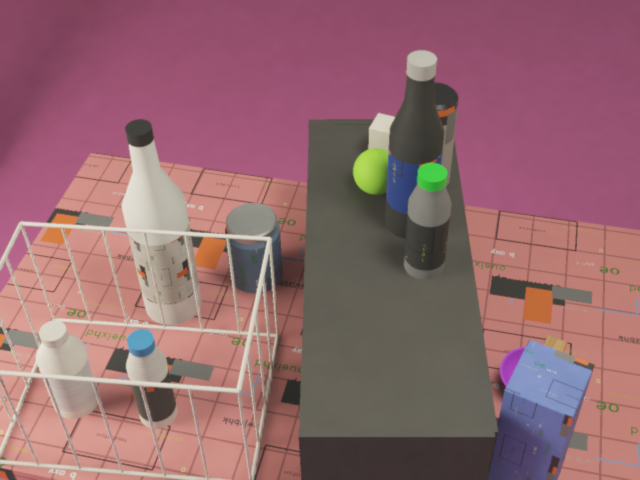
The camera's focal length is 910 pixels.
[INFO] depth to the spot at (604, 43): 315.3 cm
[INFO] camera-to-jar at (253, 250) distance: 117.7 cm
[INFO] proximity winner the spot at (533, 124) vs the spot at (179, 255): the spot at (179, 255)
